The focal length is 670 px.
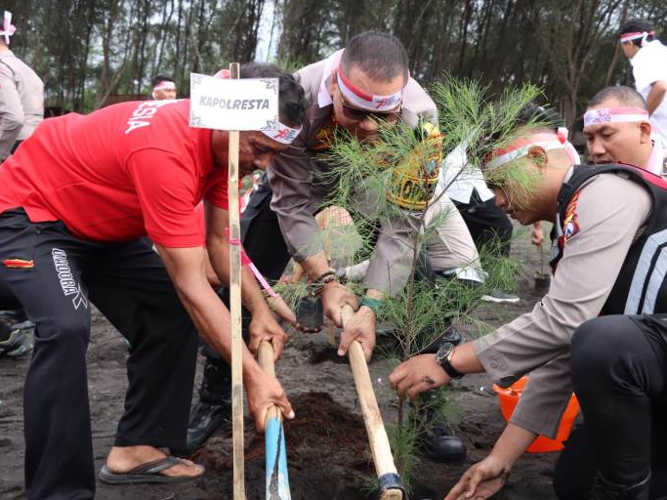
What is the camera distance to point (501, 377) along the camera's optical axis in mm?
2141

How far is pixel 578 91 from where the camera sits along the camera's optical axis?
17540mm

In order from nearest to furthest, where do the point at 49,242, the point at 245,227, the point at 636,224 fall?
the point at 636,224 < the point at 49,242 < the point at 245,227

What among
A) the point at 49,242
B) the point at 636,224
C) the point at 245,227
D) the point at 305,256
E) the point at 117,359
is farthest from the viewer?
the point at 117,359

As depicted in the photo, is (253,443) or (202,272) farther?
(253,443)

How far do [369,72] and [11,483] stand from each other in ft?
6.89

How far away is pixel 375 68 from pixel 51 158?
48.4 inches

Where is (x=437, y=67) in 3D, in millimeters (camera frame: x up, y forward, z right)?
(4440, 16222, 2525)

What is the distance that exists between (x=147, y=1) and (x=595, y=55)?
36.6ft

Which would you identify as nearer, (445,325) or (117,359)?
(445,325)

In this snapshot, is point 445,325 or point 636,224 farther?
point 445,325

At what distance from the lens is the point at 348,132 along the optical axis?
266 cm

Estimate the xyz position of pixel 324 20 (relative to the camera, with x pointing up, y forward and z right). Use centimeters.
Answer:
(503, 1467, -19)

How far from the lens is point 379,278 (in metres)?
2.65

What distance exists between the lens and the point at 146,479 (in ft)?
8.81

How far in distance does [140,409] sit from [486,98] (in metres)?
1.89

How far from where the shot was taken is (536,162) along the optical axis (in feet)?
7.16

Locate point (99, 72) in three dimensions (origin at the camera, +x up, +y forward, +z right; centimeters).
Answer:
(412, 1563, -545)

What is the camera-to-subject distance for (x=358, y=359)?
7.74 feet

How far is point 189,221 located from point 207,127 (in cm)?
34

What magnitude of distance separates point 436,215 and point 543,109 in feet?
1.77

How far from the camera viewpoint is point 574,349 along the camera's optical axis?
200 centimetres

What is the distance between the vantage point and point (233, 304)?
1951 millimetres
